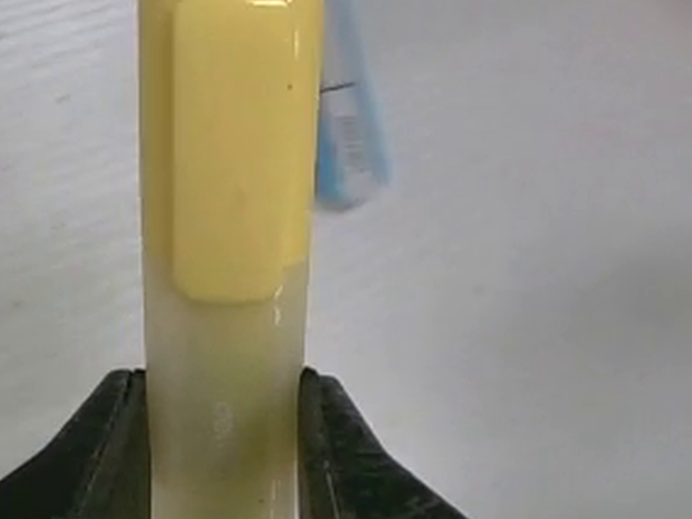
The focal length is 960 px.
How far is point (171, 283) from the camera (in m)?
0.129
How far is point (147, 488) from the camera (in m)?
0.123
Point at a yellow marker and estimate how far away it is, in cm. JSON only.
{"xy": [230, 8], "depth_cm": 11.4}
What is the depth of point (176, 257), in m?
0.125
